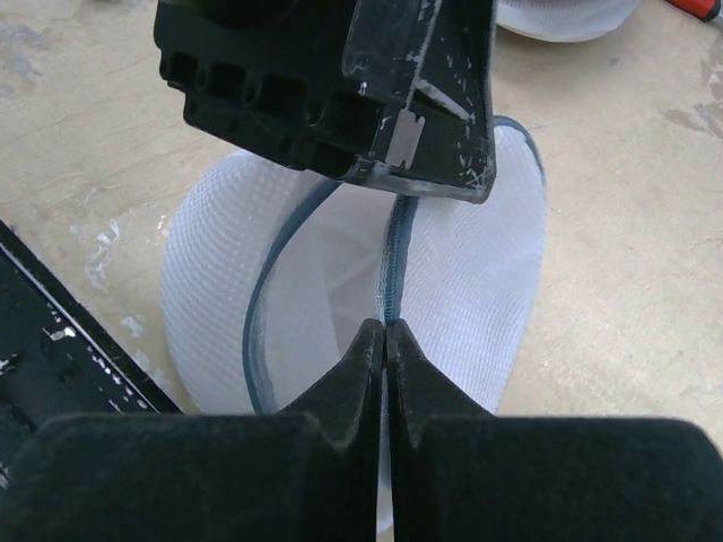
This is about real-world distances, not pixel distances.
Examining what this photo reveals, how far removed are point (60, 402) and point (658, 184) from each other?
0.38m

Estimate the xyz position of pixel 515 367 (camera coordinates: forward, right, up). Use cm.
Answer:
(27.4, 8.8, -5.5)

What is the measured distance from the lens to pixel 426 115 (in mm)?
126

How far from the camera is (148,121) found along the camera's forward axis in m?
0.29

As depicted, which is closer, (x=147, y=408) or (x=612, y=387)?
(x=147, y=408)

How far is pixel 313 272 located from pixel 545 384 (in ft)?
0.53

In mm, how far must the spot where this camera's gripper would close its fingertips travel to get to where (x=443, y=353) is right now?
58

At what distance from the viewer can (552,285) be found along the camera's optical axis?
291 mm

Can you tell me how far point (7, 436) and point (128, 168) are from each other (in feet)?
0.48

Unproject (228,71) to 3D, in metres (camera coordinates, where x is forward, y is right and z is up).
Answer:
(0.106, -0.028, 0.042)

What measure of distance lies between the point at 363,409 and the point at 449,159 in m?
0.08

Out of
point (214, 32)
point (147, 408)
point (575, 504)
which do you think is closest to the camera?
point (575, 504)

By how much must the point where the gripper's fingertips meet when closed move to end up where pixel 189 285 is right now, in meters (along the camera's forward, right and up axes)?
(0.056, -0.078, 0.012)

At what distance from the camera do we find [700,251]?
31.2cm

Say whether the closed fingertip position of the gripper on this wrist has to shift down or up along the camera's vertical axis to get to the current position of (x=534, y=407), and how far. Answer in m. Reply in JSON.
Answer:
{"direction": "down", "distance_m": 0.059}

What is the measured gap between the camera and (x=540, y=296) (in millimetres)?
288

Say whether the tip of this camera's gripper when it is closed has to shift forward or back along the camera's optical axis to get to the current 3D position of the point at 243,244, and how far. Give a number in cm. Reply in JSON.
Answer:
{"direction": "forward", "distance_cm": 4.4}

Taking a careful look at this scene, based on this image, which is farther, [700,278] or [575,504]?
[700,278]

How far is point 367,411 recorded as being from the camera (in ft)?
0.27

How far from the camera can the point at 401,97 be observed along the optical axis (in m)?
0.09

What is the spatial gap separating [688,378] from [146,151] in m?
0.35

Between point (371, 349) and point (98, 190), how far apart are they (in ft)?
0.74

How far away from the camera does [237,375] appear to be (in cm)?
20.3

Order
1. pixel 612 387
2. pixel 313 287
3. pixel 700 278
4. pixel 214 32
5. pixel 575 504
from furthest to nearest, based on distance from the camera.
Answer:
pixel 700 278 > pixel 612 387 > pixel 313 287 > pixel 214 32 > pixel 575 504

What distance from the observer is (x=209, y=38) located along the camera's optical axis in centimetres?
10.6

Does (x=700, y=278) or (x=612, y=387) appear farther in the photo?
(x=700, y=278)

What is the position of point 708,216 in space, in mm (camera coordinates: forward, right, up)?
(320, 238, 38)
